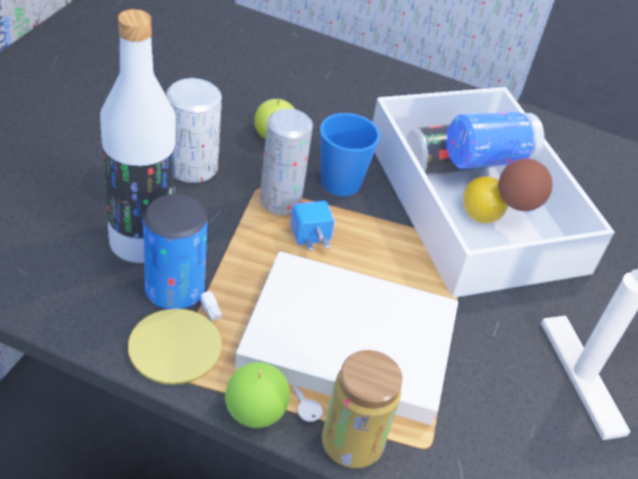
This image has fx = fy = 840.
Identify whichever of the jar at (494,139) and the key at (307,408) lies farther from the camera. Answer in a sentence.
Answer:
The jar is further away.
Give me the range from the camera to the can at (285,160). Answer in a sentence.
Answer:
I'd estimate 39.3 in.
Has point (497,215) got more than 22 in of space between it and the camera? Answer yes or no.
Answer:
Yes
Would you say point (322,146) sits under 18 in away from the camera? Answer yes or no.
Answer:
No
Determine whether the bottle at (136,139) is positioned at a distance of less than 40 in from the camera. Answer yes or no.
Answer:
Yes
Depth estimate for point (245,145), please. Answer in a sentence.
Answer:
It's 45.6 in away.
Who is nearer to the camera, point (498,97) or point (400,24)? Tell me briefly.
Answer:
Point (498,97), by the look of it.
Estimate the camera's range to point (361,268). Tell me briefly.
Answer:
About 40.1 in.
